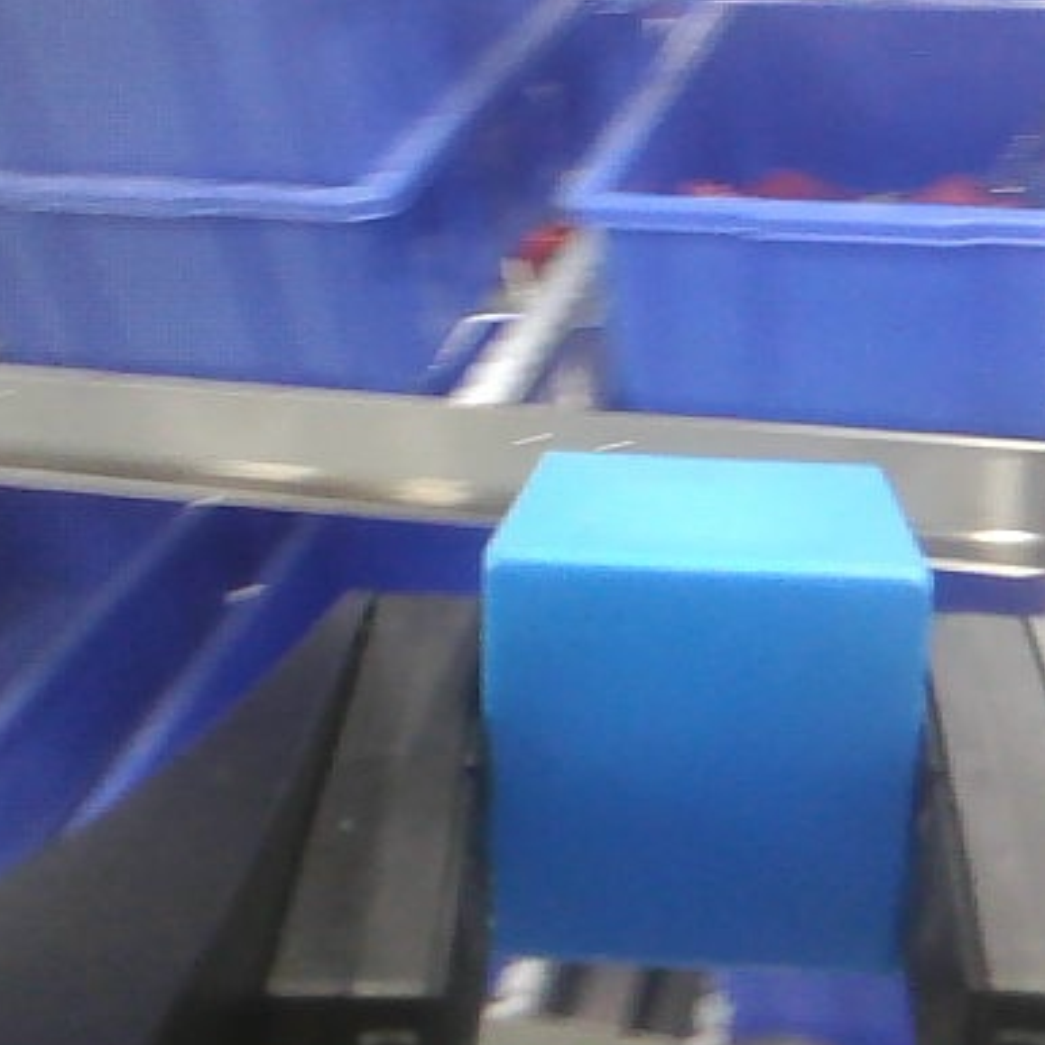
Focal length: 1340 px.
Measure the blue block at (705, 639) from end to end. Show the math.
Actual size ≈ 4.3 cm
Edge pixels: (697, 963), (711, 460)
Apparent size = sqrt((711 - 697)^2 + (963 - 460)^2) = 503 px
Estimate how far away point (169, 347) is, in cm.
88.9
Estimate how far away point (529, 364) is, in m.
0.913
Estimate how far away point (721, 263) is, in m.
0.778
